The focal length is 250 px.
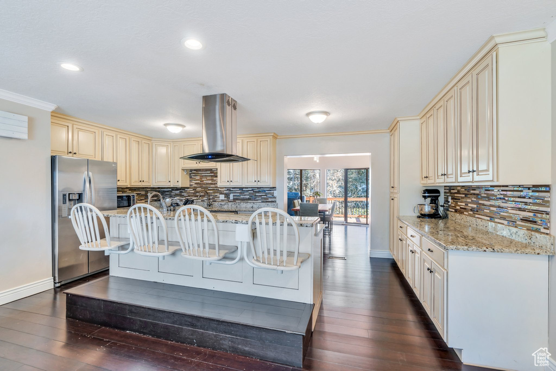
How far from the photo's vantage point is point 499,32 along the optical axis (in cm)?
175

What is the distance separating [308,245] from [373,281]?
170 centimetres

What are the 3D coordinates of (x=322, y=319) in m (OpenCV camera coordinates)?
(0.44, 1.34, 2.50)

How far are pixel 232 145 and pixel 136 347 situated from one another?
6.99ft

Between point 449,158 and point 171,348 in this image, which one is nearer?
point 171,348

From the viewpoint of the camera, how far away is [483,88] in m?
1.99

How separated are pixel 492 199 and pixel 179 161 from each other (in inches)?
206

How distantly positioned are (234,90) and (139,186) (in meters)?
3.63

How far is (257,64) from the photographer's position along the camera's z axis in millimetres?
2213

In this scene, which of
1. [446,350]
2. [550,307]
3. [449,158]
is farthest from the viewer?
[449,158]

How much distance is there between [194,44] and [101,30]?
0.60 m

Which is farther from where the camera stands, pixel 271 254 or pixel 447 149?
pixel 447 149

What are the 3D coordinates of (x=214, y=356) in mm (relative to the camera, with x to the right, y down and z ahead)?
(-505, 1354, 1970)

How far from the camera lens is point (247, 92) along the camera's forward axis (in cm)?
283

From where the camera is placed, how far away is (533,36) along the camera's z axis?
1.75 metres

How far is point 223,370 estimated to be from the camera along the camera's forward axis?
1.80 m

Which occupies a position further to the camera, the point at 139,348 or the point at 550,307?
the point at 139,348

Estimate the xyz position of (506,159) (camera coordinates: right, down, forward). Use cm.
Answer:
(166, -19, 180)

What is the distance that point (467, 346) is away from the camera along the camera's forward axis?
1.85 meters

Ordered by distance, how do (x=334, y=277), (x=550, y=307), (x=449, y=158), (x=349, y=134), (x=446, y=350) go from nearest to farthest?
(x=550, y=307)
(x=446, y=350)
(x=449, y=158)
(x=334, y=277)
(x=349, y=134)

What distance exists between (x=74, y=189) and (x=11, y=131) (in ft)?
3.18

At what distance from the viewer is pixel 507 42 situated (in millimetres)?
1791

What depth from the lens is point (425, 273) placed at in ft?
7.99
